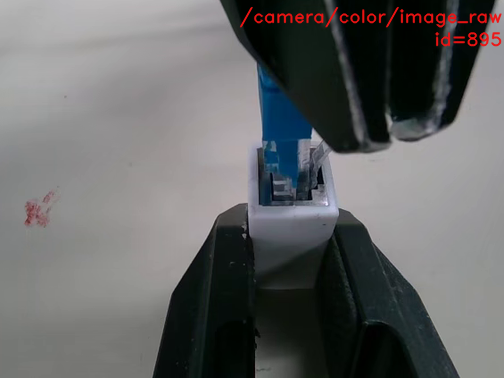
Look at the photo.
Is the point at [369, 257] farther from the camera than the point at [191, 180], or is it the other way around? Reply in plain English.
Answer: Of the point at [369, 257] and the point at [191, 180], the one sitting further away is the point at [191, 180].
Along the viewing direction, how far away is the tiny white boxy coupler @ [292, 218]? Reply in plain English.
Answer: The distance between the camera and the tiny white boxy coupler @ [292, 218] comes out to 7 centimeters.
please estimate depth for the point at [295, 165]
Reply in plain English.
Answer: The point at [295, 165] has a depth from the camera of 7 centimeters.
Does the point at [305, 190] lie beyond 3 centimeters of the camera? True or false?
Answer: true
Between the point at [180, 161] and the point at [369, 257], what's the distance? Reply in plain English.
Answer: The straight-line distance between the point at [180, 161] and the point at [369, 257] is 7 centimeters.
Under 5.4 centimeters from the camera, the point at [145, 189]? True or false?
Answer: false
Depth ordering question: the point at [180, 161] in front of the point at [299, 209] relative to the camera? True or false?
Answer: false
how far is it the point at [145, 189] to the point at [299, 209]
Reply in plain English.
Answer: The 3D distance between the point at [145, 189] and the point at [299, 209] comes to 6 centimeters.
